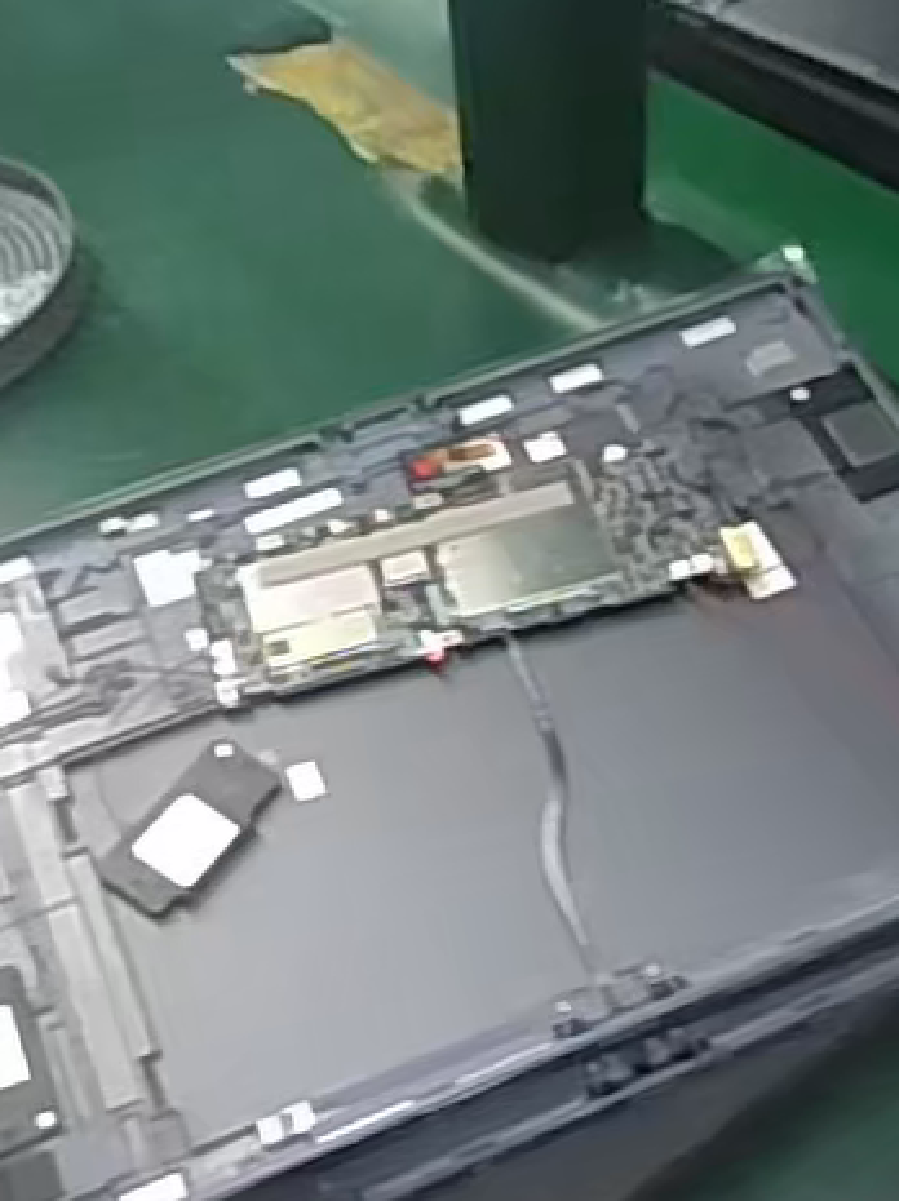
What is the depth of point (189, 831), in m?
0.339
